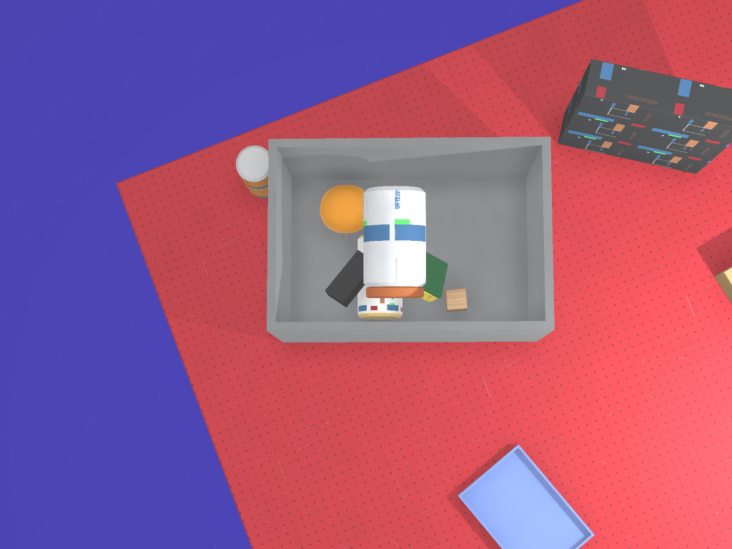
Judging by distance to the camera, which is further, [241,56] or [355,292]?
[241,56]

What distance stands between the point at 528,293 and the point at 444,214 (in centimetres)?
17.3

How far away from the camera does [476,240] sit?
1838 millimetres

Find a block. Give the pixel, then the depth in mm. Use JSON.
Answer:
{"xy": [348, 281], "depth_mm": 1752}

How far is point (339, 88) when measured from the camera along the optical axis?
2.81 meters

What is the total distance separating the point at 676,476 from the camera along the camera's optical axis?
1787 millimetres

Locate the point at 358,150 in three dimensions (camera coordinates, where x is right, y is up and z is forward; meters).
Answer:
(-0.010, 0.170, 1.662)

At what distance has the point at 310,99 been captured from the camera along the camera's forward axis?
2.81 metres

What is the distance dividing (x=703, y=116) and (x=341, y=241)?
1.862 feet

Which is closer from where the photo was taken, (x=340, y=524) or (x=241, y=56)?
(x=340, y=524)

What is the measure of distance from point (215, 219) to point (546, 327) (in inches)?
21.86

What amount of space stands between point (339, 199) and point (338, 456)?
0.38 m

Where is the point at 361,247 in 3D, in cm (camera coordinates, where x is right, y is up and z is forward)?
(-0.7, 3.9, 178.9)

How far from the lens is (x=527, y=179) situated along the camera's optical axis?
1.83 m

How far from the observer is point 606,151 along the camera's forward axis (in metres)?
1.84

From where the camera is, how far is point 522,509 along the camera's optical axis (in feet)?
5.86

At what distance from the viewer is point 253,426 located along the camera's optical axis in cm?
181.6

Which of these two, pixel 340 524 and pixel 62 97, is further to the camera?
pixel 62 97

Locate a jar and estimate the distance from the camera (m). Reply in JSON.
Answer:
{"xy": [394, 241], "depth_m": 1.644}
